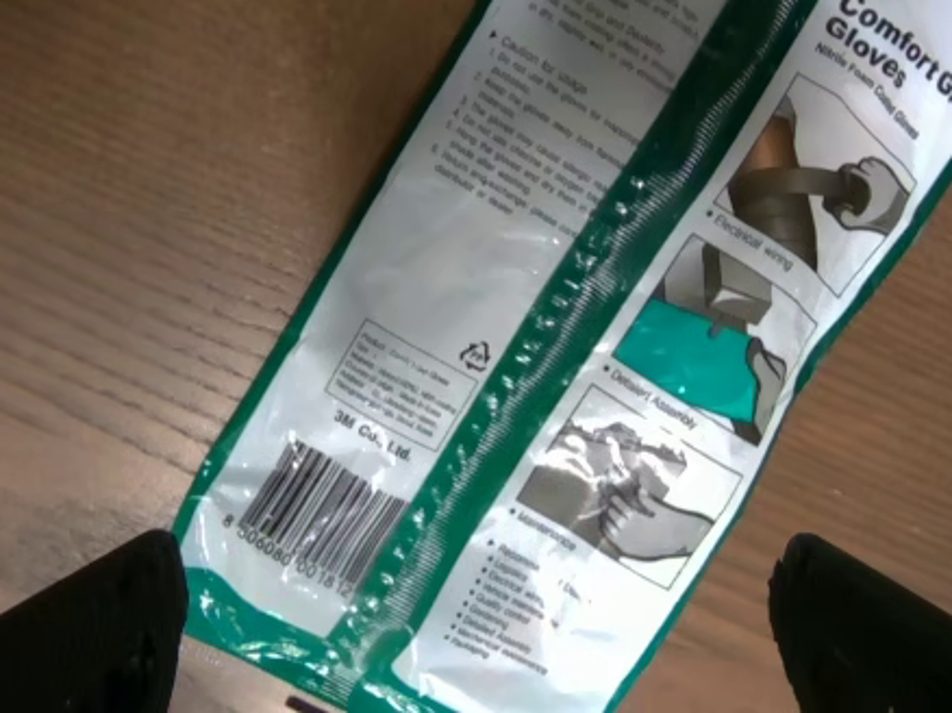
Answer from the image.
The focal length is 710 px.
If I want the jaws centered on the green glove pack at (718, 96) vertically in the wrist view, how far up or down do I go? Up 1.8 inches.
The barcode sideways from the fingers: how far? Left 1.6 inches.
gripper pushed 2.4 inches where it points... still short of the green glove pack? Yes or no? Yes.
Give the along-axis distance from the fingertip plane to the barcode. 3.0 inches.
How far is the green glove pack laterally from where the fingertips are? Right 2.4 inches.
